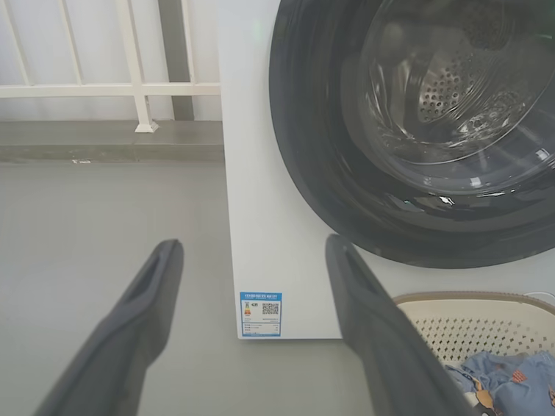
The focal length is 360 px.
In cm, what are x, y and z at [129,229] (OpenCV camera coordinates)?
(-39.6, 6.0, 94.6)

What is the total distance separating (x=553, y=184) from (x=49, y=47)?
144.1 centimetres

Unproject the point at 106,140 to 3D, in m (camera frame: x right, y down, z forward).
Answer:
(-0.620, -0.241, 1.282)

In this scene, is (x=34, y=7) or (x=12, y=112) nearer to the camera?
(x=34, y=7)

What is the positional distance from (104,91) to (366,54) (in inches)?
44.90

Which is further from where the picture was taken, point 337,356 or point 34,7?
point 34,7

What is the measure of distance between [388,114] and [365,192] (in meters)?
0.11

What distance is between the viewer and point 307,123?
1.309ft

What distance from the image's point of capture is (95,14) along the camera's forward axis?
3.763 feet

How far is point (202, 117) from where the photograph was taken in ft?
4.64

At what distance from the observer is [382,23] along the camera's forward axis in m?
0.39

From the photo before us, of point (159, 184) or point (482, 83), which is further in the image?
point (159, 184)

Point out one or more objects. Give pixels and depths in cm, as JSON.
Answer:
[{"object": "basket", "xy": [529, 309], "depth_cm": 56.0}, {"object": "clothes", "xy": [529, 403], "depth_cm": 47.2}, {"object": "door", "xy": [323, 168], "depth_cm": 42.8}, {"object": "white railing", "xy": [15, 91], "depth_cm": 123.0}]

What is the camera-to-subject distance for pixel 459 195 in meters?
0.48

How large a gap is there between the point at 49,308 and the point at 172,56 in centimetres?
88.8

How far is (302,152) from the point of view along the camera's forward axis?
1.356 ft

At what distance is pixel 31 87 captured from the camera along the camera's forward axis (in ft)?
4.03

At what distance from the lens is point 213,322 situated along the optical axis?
68.6 cm
